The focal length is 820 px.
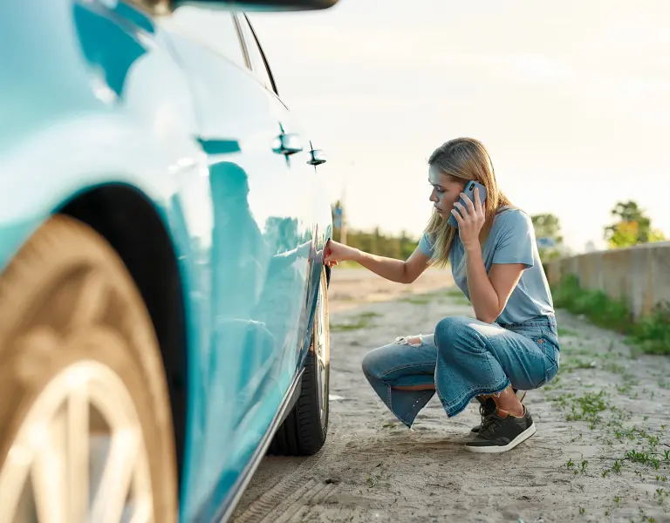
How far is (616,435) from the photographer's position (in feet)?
13.4

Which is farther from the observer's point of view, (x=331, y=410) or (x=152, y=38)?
(x=331, y=410)

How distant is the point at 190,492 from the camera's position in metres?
1.42

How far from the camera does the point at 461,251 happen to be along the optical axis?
4.14 meters

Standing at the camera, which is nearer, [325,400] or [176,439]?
[176,439]

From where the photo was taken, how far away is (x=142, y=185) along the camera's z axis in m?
1.16

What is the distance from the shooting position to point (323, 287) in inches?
150

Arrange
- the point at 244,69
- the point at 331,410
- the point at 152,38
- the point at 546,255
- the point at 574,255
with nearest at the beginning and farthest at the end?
1. the point at 152,38
2. the point at 244,69
3. the point at 331,410
4. the point at 574,255
5. the point at 546,255

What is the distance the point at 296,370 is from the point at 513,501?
0.95 metres

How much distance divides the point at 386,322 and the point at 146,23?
30.4 feet

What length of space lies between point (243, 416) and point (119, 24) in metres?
0.94

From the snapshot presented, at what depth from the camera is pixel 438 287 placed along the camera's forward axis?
2148 centimetres

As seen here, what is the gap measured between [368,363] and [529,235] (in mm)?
1075

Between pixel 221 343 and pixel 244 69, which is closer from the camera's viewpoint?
pixel 221 343

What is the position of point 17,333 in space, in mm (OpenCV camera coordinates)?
(-362, 82, 935)

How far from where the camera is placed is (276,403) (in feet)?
7.81

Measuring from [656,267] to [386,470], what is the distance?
23.3 ft

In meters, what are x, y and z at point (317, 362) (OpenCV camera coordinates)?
(-0.08, 0.43, 3.49)

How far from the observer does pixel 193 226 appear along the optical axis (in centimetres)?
135

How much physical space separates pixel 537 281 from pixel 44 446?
330cm

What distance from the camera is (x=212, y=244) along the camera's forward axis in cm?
145

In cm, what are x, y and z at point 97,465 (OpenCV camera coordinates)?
(-34, 29, 116)

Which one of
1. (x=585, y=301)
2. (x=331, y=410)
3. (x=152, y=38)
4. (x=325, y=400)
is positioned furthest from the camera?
(x=585, y=301)
